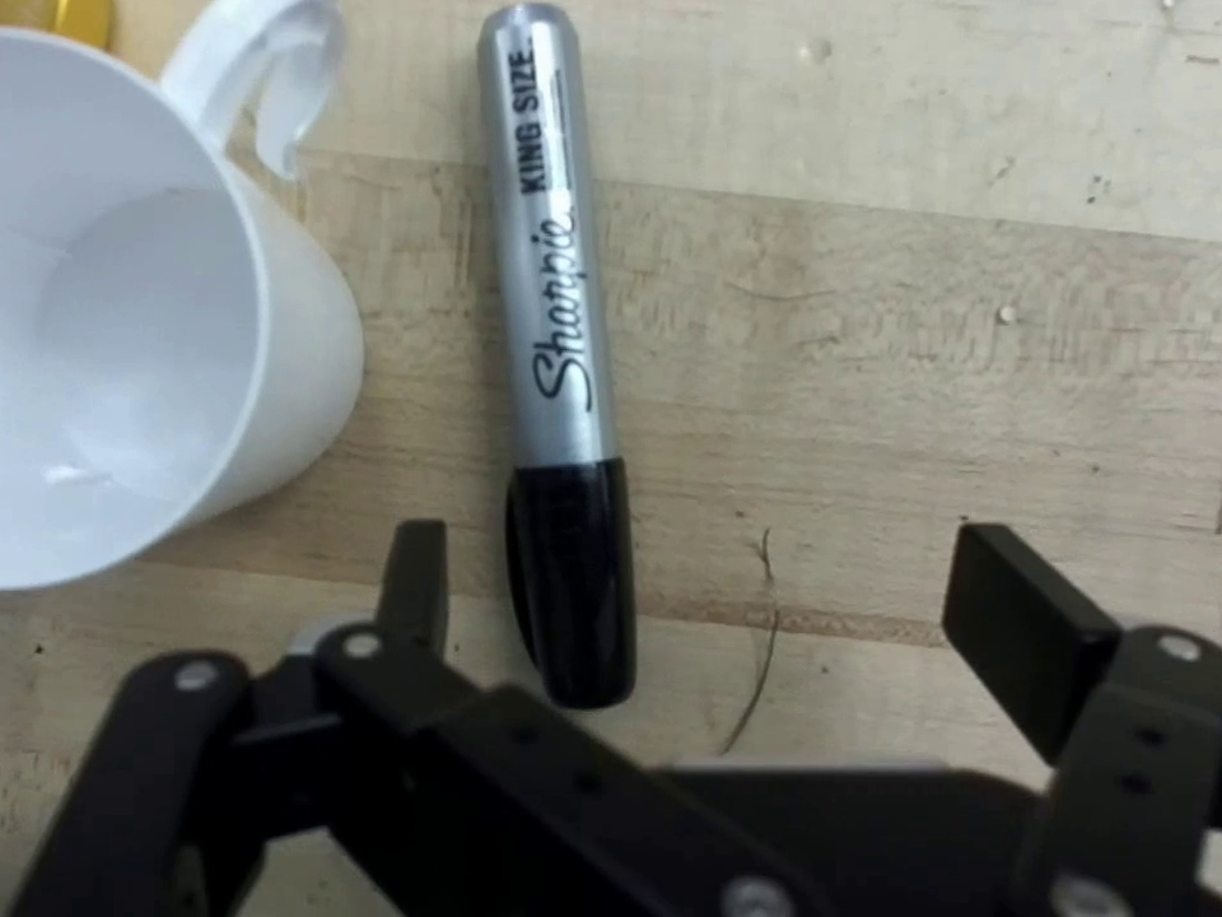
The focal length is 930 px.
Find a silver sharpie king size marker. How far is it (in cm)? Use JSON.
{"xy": [568, 543], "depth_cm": 18.3}
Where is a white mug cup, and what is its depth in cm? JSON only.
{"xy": [37, 322], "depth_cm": 19.1}
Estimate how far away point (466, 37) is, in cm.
19.8
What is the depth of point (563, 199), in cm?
18.0
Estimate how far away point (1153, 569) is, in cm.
20.1
